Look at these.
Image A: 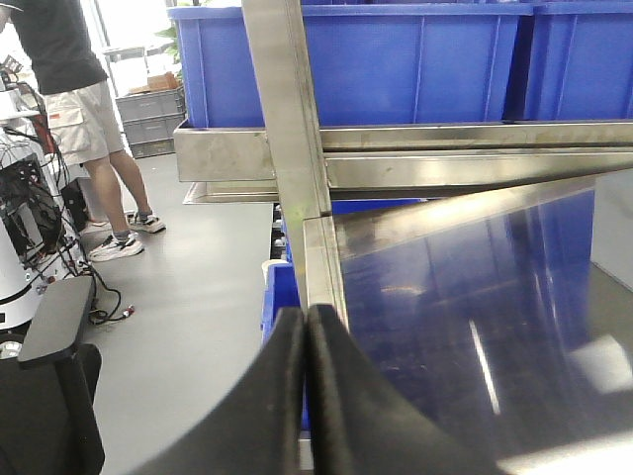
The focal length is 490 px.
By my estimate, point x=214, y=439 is 7 centimetres from the camera.
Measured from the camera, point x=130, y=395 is 158 centimetres away.
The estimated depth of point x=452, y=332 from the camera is 37 centimetres.
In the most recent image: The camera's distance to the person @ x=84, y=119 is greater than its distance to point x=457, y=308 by 186 centimetres.
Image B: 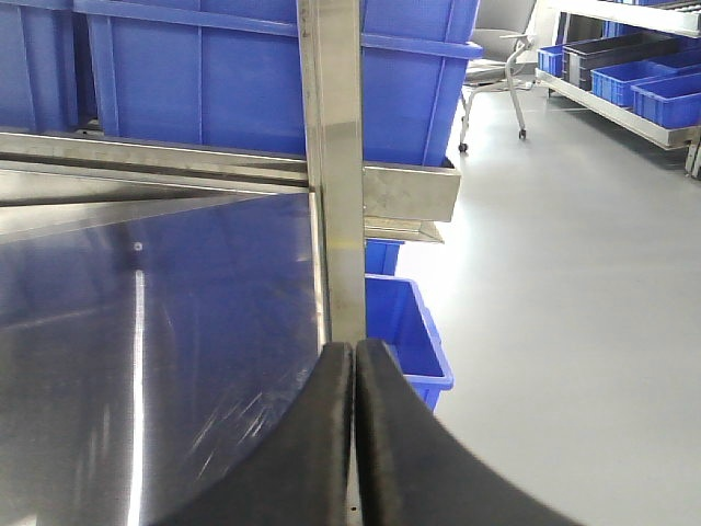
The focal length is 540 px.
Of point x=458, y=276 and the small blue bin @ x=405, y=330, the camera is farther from point x=458, y=276.
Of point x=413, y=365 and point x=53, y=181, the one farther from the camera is point x=413, y=365.
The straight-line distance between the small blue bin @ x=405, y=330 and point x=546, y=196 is 163 centimetres.
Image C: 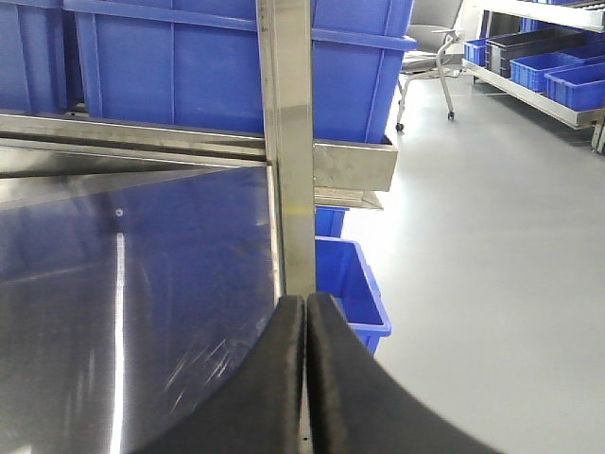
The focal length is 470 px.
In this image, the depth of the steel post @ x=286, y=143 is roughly 62 centimetres.
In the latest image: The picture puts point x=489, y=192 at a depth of 230 centimetres.
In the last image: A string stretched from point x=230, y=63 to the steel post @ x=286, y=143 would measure 15 centimetres.
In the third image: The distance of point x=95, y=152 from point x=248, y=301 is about 38 centimetres.
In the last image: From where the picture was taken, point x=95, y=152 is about 63 centimetres away.
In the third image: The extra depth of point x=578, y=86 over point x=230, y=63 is 207 centimetres.
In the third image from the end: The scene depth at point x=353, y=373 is 9 centimetres.
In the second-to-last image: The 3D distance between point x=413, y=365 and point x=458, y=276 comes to 86 centimetres.
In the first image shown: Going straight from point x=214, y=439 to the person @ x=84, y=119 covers 246 centimetres.
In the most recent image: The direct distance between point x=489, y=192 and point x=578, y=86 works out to 102 centimetres.
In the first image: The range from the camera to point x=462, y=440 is 28 centimetres.
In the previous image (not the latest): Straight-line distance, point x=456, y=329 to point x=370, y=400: 161 centimetres.
